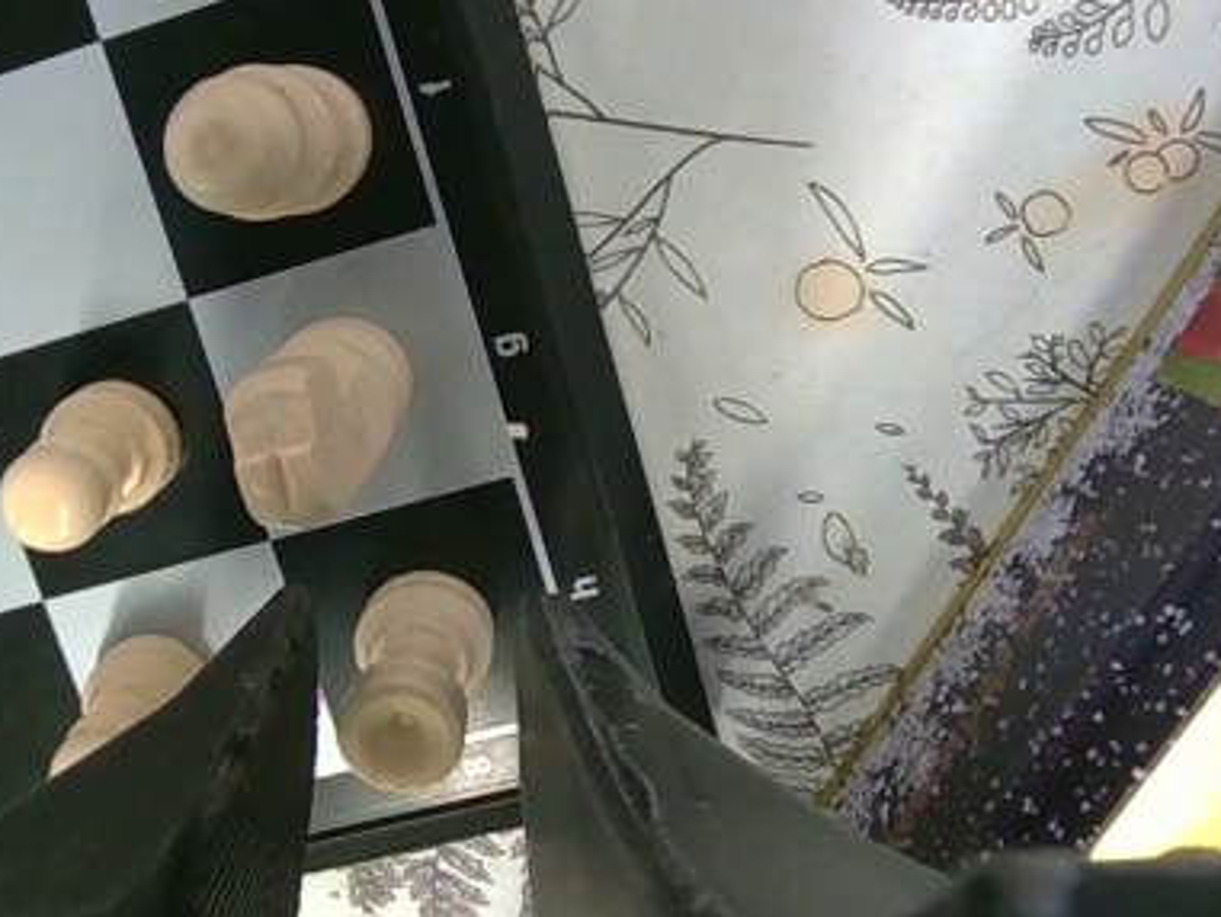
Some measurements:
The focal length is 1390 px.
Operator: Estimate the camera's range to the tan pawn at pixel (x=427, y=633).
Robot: It's 16 cm away.
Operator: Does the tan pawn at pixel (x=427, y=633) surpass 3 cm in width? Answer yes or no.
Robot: no
